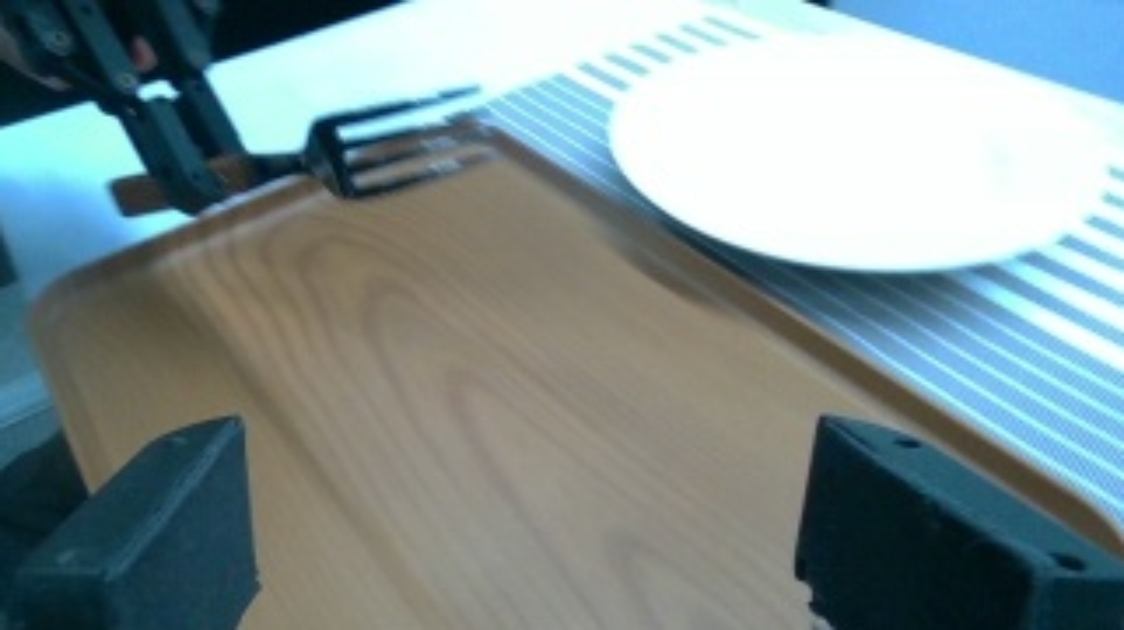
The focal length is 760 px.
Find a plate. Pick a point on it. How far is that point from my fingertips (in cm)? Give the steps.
Where the fingertips would meet: pixel (517, 463), depth ≈ 11.2 cm
Plate: pixel (842, 152), depth ≈ 39.0 cm
Ahead = object depth - fingertip depth = 39.0 - 11.2 = 27.8 cm
Right of the fingertips ≈ 19.0 cm
Down from the fingertips ≈ -14.4 cm
Straight-line distance = √(ahead² + right² + down²) = √(27.8² + 19.0² + (-14.4)²) = 36.6 cm
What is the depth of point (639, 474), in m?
0.272
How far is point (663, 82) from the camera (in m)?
0.410
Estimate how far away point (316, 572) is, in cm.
25.8
